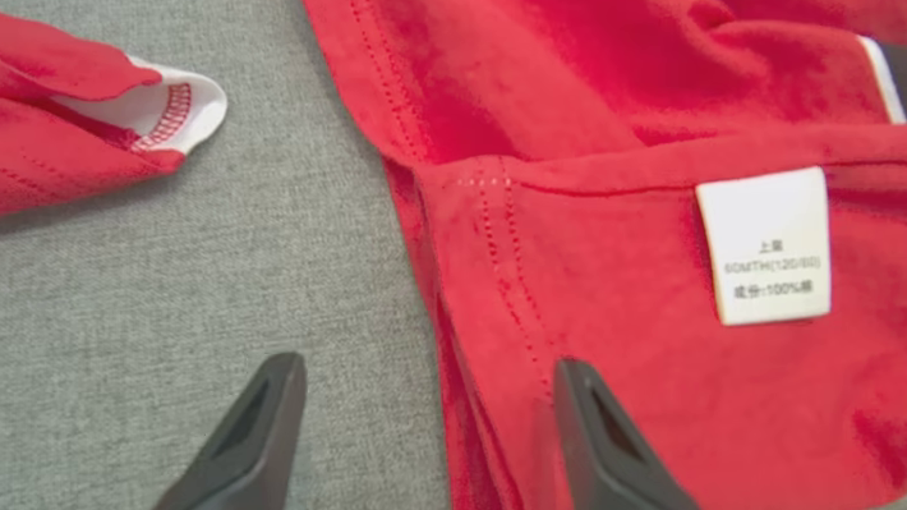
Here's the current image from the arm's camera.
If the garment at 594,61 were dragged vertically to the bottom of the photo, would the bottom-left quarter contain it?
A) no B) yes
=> A
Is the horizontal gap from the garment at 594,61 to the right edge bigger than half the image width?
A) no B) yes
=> A
